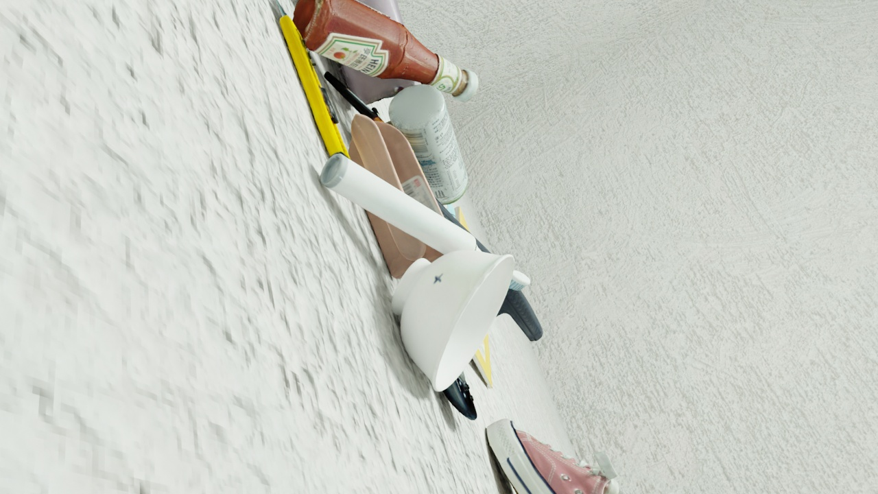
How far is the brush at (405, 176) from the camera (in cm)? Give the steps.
Edge pixels: (357, 114), (415, 260)
Physical size across the view ≈ 14.0 cm
Size in the image = √((415 − 357)² + (260 − 114)²) = 157 px
Focal length ≈ 630 px
Distance from the camera = focal length × physical size ÷ size in the image = 630 × 14.0 ÷ 157 = 56.2 cm
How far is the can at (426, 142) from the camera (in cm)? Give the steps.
Edge pixels: (410, 86), (446, 204)
Physical size across the view ≈ 13.3 cm
Size in the image = √((446 − 410)² + (204 − 86)²) = 123 px
Distance from the camera = focal length × physical size ÷ size in the image = 630 × 13.3 ÷ 123 = 68.1 cm
